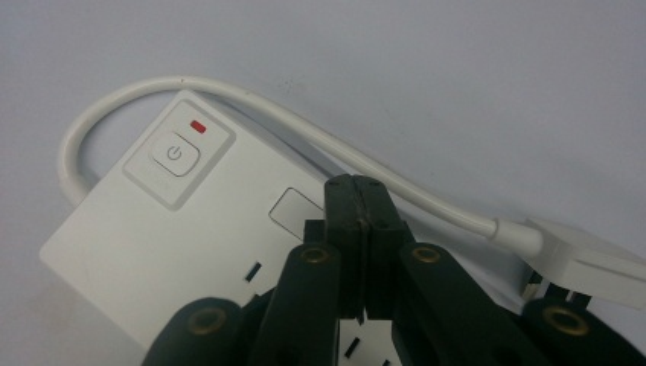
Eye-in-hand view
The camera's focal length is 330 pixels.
Prompt: How far is the white plug at (582,258) from where the picture was taken (inches)? Answer in a sentence.
Response: The white plug at (582,258) sits 4.3 in from the camera.

Prompt: how far is the spot at pixel (413,101) from the white plug at (582,258) in real life
Use inches. Answer in a sentence.
Response: The white plug at (582,258) and the spot at pixel (413,101) sit about 3.6 in from each other.

Prompt: What's the camera depth reading for the spot at pixel (584,212) (inches)? Answer in a sentence.
Response: The spot at pixel (584,212) lies at roughly 5.7 in from the camera.

Prompt: Camera distance of the spot at pixel (413,101) (inches)? Answer in a sentence.
Response: The spot at pixel (413,101) appears at a camera distance of 6.2 in.

